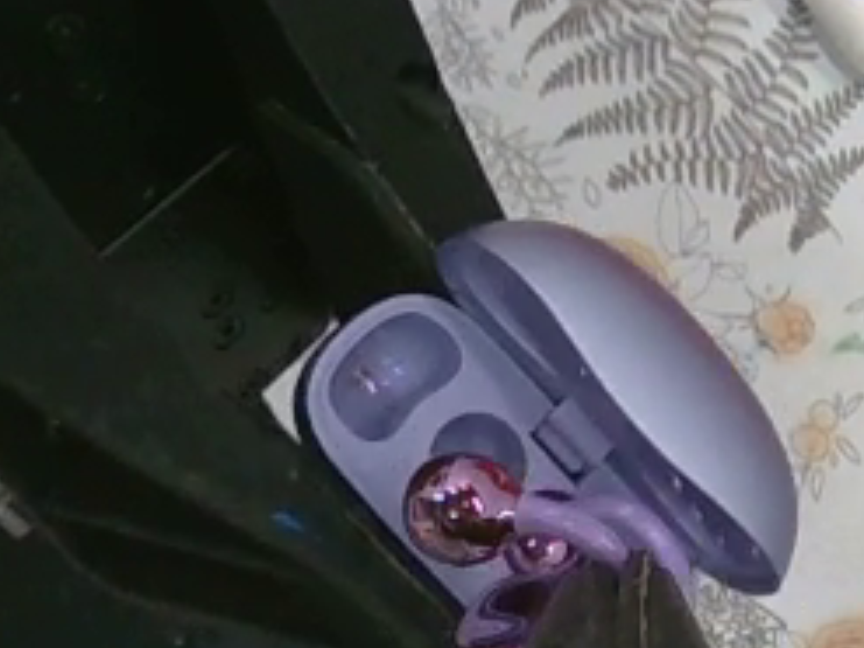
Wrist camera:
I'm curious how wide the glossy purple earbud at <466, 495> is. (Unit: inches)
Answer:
0.5 inches.
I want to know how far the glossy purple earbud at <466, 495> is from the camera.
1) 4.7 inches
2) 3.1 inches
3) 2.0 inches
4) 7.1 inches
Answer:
4
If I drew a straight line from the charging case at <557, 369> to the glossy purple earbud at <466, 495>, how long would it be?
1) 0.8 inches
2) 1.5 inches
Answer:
1
